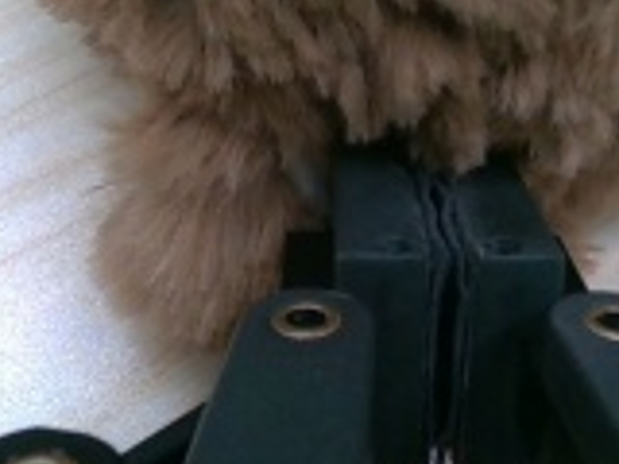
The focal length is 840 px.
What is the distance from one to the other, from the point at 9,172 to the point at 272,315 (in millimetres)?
66

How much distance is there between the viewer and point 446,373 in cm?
8.2

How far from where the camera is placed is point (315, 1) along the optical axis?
7.8cm

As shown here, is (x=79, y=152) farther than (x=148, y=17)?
Yes

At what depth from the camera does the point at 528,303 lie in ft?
0.24

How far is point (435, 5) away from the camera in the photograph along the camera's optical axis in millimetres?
78

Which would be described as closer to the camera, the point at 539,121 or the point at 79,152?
the point at 539,121

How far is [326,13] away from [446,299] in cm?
2.9

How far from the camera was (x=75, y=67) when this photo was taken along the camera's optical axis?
0.425 ft

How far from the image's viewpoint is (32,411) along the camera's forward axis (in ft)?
0.35

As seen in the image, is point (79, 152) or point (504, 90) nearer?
point (504, 90)

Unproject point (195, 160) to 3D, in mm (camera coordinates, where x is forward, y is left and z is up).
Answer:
(92, 12, 8)

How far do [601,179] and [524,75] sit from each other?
1.8 cm

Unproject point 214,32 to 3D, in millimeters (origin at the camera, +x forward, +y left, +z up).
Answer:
(82, 9, 20)

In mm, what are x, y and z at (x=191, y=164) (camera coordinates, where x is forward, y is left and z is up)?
(92, 13, 8)

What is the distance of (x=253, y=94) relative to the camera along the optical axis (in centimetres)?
8.8

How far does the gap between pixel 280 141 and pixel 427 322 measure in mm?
27

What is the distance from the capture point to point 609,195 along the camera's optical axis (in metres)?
0.09

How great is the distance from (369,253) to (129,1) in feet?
0.12

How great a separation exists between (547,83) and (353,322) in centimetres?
3.1

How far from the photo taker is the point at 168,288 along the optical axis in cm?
9.4
